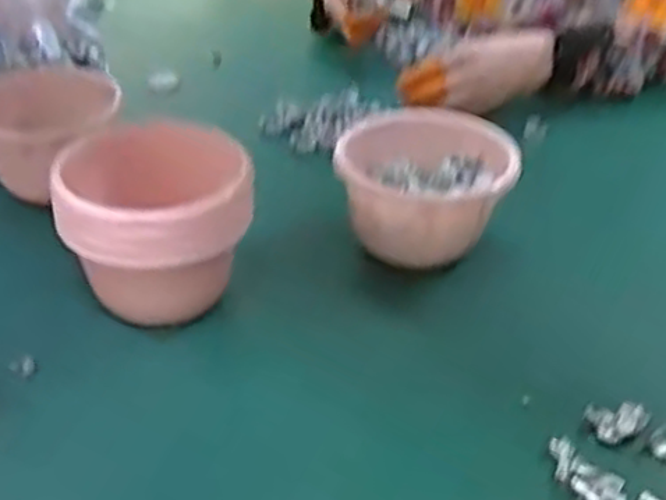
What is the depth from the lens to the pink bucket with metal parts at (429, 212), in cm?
75.6
